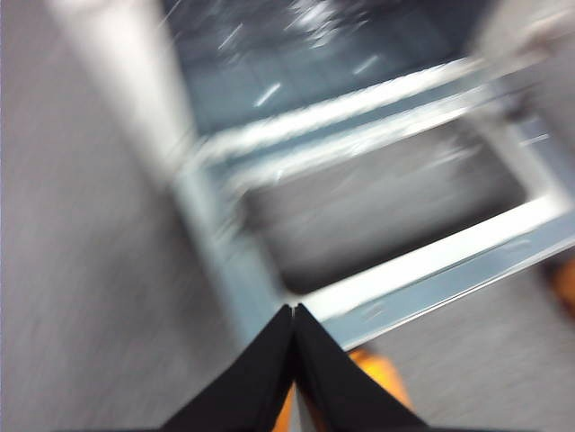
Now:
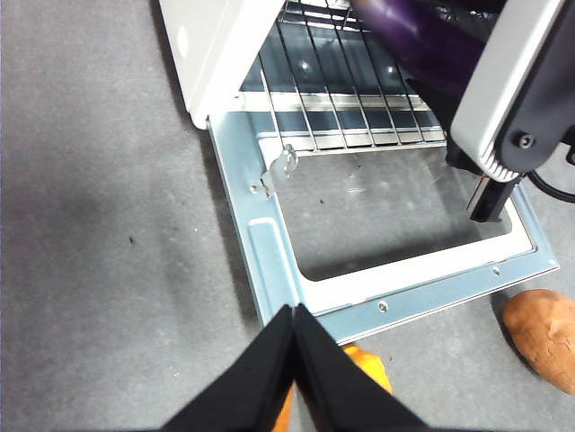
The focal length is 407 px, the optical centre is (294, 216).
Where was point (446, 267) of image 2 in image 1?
[455, 253]
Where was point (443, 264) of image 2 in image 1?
[450, 250]
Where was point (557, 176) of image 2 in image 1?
out of view
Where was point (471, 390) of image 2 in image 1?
[525, 377]
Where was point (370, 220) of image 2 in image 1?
[377, 218]
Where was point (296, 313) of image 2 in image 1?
on the gripper
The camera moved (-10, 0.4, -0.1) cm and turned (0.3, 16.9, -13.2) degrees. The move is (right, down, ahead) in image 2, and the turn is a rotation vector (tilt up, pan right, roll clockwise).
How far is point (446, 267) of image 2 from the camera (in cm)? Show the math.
Match in image 1: (455, 253)
Lens distortion: small
Without the rotation = (455, 253) rotated by (-0.3, -16.9, 13.2) degrees = (317, 273)
Parallax in x = 317 - 446 = -129 px
Pixels from centre = 317 - 294 = 23 px
Depth = (focal length * move right - pixels from centre * move ahead) / parallax = (407 * (-10) - 23 * (-0.1)) / (-129) = (-4070 - (-2.3)) / (-129) = -4067.7 / (-129) = 31.5 cm
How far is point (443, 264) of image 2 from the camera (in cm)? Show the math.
Match in image 1: (450, 250)
Lens distortion: small
Without the rotation = (450, 250) rotated by (-0.3, -16.9, 13.2) degrees = (313, 269)
Parallax in x = 313 - 443 = -130 px
Pixels from centre = 313 - 294 = 19 px
Depth = (focal length * move right - pixels from centre * move ahead) / parallax = (407 * (-10) - 19 * (-0.1)) / (-130) = (-4070 - (-1.9)) / (-130) = -4068.1 / (-130) = 31.3 cm
